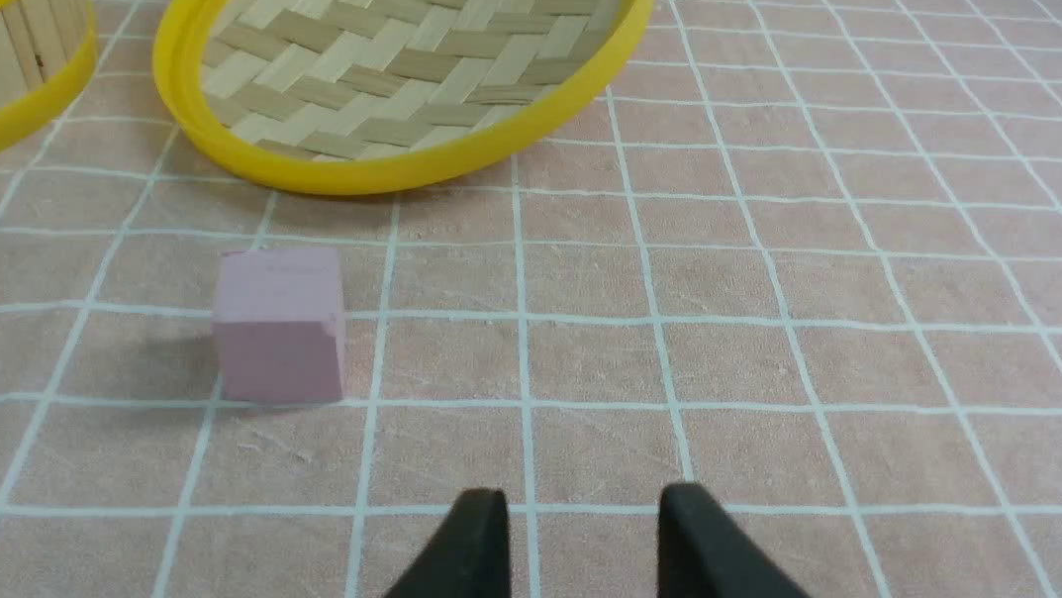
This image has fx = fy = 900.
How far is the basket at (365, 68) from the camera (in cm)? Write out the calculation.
Physical size ~ 20.3 cm
Edges: (154, 71), (617, 71)
Size in the image = 617 - 154 = 463 px
Distance = focal length * physical size / size in the image = 900 * 20.3 / 463 = 39.5 cm
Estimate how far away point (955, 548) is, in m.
0.260
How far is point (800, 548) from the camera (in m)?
0.256
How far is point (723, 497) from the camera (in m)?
0.268
